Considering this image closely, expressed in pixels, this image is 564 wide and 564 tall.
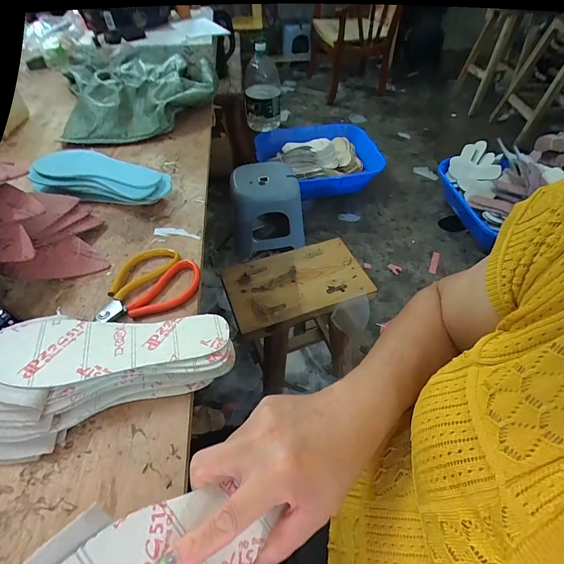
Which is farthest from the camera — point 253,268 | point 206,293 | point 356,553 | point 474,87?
point 474,87

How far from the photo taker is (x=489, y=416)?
7.38 inches

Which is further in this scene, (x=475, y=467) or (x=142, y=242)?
(x=142, y=242)

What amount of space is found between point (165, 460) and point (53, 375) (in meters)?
0.127

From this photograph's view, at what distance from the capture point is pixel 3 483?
0.962 ft

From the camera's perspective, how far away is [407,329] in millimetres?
352

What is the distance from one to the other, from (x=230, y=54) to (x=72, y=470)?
164.1 cm

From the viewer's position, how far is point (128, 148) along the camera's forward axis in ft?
2.215

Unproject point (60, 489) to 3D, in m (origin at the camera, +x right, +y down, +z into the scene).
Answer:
(-0.190, 0.178, 0.291)

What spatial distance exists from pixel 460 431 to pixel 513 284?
0.102m

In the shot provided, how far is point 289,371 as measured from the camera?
1.070 metres

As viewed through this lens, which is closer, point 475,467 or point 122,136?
point 475,467

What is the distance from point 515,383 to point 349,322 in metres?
0.604

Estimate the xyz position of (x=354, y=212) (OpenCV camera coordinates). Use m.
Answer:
(0.349, -0.332, 1.620)

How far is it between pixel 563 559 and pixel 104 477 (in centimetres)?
31.9

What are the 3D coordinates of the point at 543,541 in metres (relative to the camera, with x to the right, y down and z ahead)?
(0.120, 0.119, 0.156)

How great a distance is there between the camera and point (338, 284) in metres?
0.785

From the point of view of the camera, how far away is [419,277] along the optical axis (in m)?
1.368

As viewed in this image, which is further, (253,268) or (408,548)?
(253,268)

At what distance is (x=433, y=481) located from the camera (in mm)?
212

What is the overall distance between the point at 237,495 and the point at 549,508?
0.527ft

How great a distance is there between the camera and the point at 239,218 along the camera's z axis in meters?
1.405

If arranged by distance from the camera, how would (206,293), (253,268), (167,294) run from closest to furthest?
(167,294) → (253,268) → (206,293)
